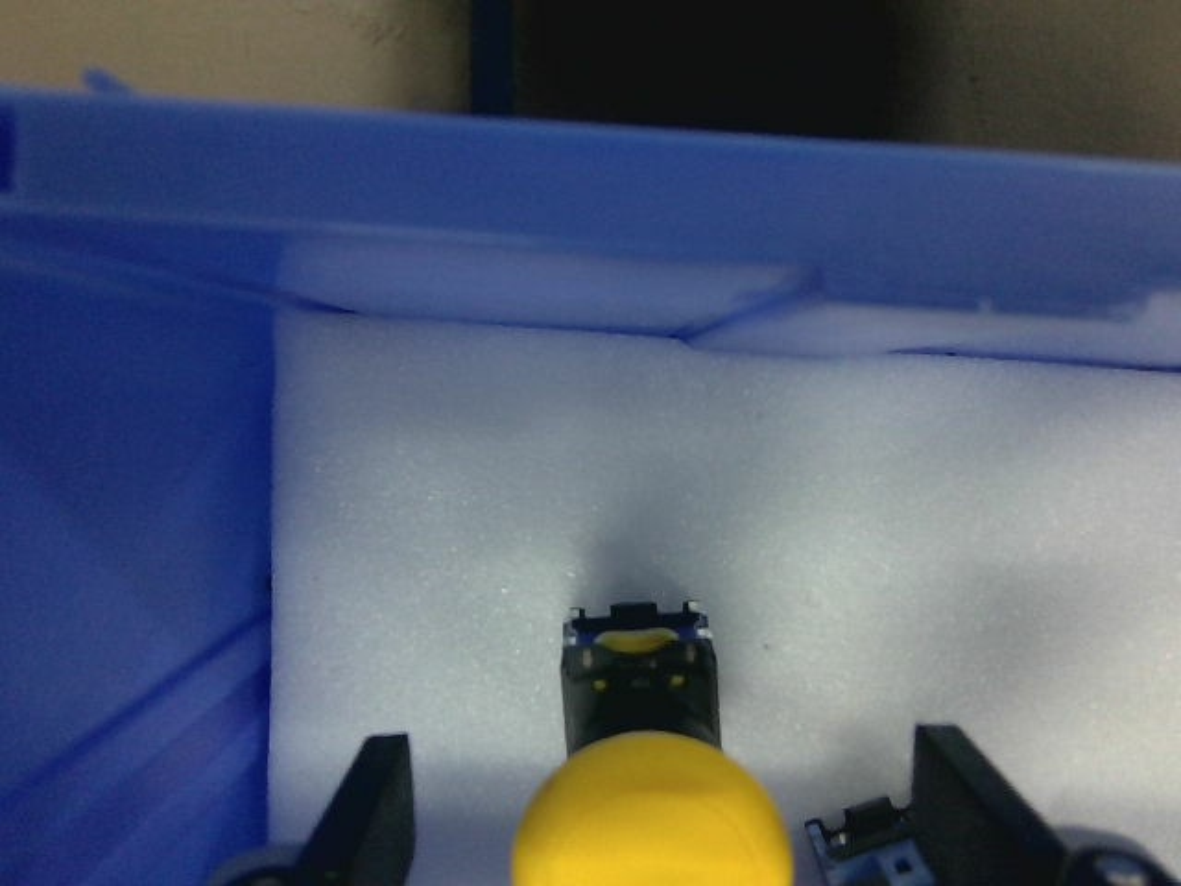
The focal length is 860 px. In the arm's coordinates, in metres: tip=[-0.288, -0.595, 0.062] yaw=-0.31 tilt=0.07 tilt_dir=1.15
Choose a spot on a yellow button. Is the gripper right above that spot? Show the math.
Yellow button: at (646, 807)
Spot straight below the gripper: (657, 752)
Offset right in the image ≈ -0.003 m
Offset up in the image ≈ 0.004 m
Image right, in the arm's axes = (cos(yaw), sin(yaw)) = (cos(-0.31), sin(-0.31)) = (0.952, -0.305)
Image up, in the arm's axes = (-sin(yaw), cos(yaw)) = (0.305, 0.952)
Move = offset right · image right + offset up · image up = -0.003 · (0.952, -0.305) + 0.004 · (0.305, 0.952) = (-0.002, 0.005) m
Goal = tip + move = (-0.288, -0.595) + (-0.002, 0.005) = (-0.290, -0.590) m
Distance to move = √((-0.002)² + 0.005²) = 0.005 m
Lined up (within 0.02 m)? 0.005 < 0.02, so yes
